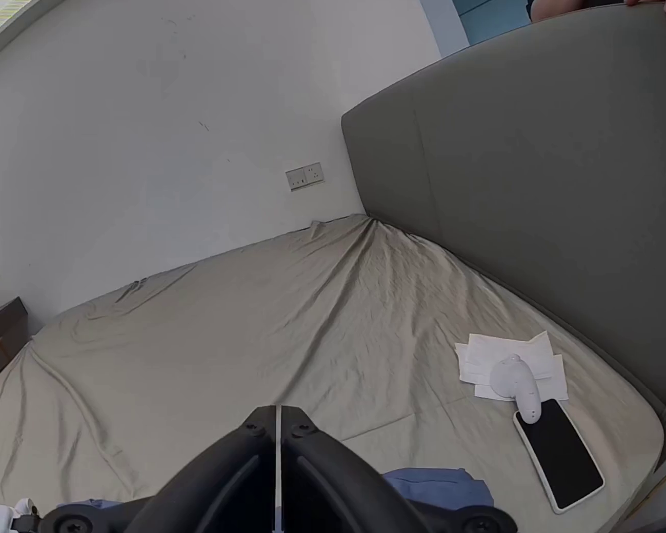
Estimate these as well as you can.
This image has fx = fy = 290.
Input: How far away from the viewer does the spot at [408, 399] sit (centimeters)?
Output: 40.1 centimeters
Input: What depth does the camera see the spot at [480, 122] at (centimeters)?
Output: 49.0 centimeters
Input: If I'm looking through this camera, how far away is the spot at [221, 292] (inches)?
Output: 37.5 inches
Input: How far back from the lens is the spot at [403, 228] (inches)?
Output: 42.7 inches
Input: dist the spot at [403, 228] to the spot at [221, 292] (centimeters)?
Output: 70.4 centimeters
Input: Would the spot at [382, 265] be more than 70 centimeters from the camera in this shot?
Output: yep
